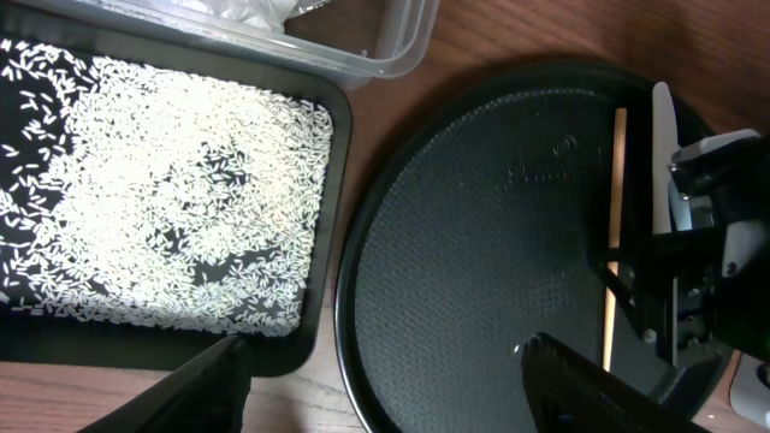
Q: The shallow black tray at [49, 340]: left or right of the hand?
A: left
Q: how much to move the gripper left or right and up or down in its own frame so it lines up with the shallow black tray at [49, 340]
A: left 20.8 centimetres, down 10.1 centimetres
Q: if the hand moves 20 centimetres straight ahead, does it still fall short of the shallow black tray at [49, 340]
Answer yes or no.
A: no
